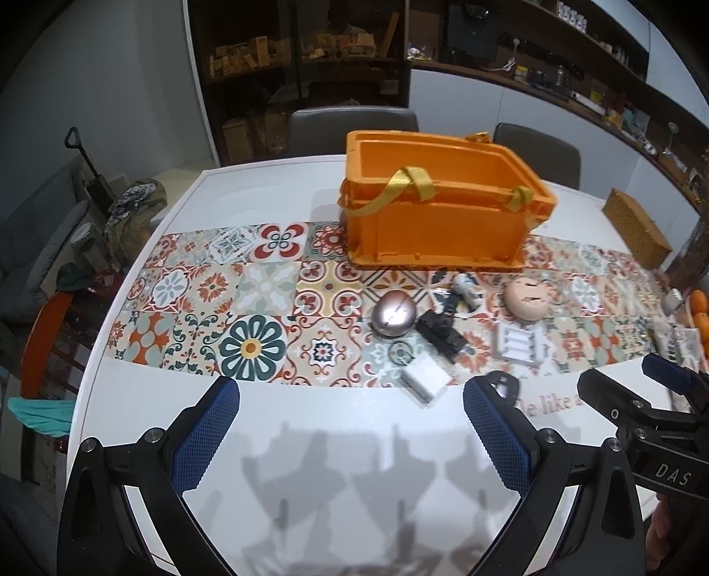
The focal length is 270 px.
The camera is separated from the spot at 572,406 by 25cm.
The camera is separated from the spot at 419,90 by 77cm.
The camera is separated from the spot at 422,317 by 32cm.
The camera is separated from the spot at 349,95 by 106cm.
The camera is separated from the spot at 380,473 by 24cm.
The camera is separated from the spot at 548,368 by 29cm.
